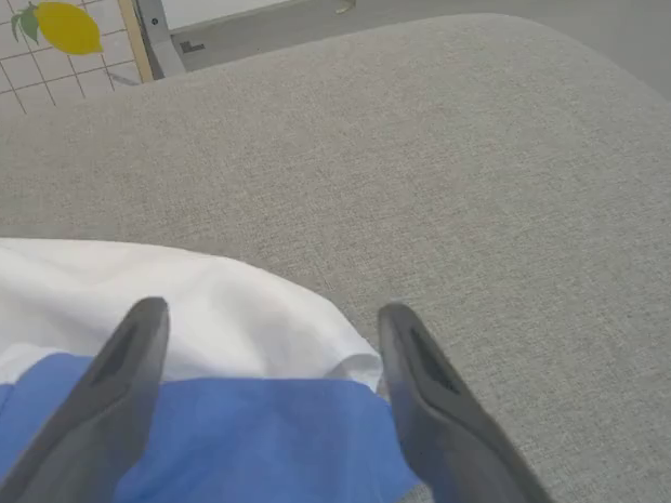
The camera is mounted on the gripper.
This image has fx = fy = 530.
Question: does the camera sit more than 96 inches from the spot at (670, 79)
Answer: no

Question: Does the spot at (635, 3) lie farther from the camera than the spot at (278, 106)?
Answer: yes

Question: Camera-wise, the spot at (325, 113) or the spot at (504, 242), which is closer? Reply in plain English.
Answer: The spot at (504, 242) is closer to the camera.

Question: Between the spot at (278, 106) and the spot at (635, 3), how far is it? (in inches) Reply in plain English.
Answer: About 45.3 inches.

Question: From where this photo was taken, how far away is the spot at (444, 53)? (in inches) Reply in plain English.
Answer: Maybe 15.7 inches.

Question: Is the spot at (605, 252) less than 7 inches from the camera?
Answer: no

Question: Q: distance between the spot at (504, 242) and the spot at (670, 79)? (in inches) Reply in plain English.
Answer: Straight line: 36.8 inches.

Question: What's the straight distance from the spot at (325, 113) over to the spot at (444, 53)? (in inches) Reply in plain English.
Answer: About 4.5 inches apart.

